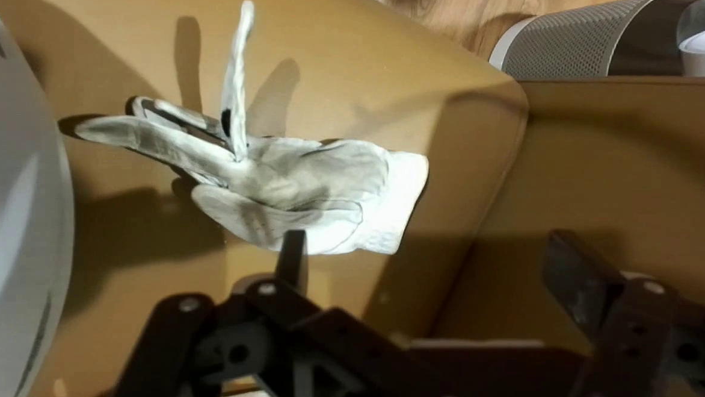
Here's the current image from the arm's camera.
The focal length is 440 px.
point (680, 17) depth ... 537 mm
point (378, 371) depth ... 79 mm
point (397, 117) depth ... 315 mm
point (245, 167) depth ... 259 mm
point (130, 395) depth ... 79 mm
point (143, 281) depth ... 275 mm
